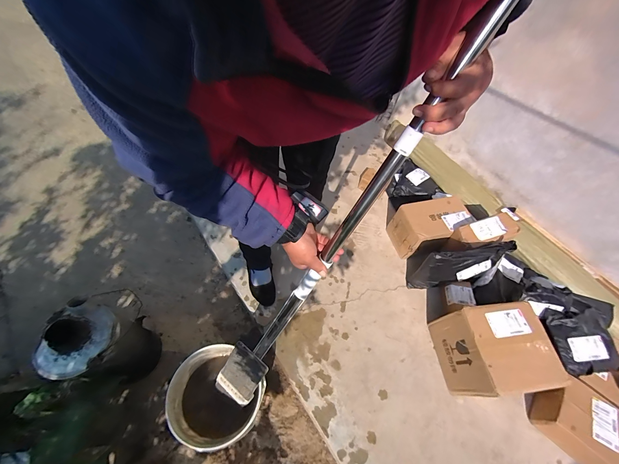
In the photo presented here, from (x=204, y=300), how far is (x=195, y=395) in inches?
15.26

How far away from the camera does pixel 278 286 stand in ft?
3.463

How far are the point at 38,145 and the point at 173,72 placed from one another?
2.103 m

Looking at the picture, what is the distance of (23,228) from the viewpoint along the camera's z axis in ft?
3.977

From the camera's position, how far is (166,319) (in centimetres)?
104.9

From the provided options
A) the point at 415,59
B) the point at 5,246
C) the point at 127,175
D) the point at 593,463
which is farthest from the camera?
the point at 127,175

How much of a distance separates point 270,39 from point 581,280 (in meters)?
1.514

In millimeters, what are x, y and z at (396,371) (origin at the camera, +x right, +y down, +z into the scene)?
(305, 490, 938)

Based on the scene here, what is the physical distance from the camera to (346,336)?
3.213 feet

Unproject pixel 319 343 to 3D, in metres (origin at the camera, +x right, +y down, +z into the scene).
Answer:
(0.037, 0.402, 0.957)

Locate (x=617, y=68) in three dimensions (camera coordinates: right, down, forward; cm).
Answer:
(98.5, -52.5, 85.4)

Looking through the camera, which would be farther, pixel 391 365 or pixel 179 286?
pixel 179 286

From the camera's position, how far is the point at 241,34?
0.507 feet

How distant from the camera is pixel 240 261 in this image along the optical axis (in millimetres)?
1085

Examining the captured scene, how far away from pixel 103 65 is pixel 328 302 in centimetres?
97.8

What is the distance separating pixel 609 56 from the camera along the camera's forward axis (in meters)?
0.856

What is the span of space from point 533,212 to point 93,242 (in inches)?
78.06

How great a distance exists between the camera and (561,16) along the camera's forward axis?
0.884 meters

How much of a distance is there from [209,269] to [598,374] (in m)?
1.480

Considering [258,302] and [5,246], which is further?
[5,246]

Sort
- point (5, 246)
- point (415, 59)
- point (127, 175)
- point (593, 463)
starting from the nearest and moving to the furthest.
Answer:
point (415, 59)
point (593, 463)
point (5, 246)
point (127, 175)

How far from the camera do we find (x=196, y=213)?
1.328 feet

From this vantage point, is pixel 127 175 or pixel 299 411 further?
pixel 127 175
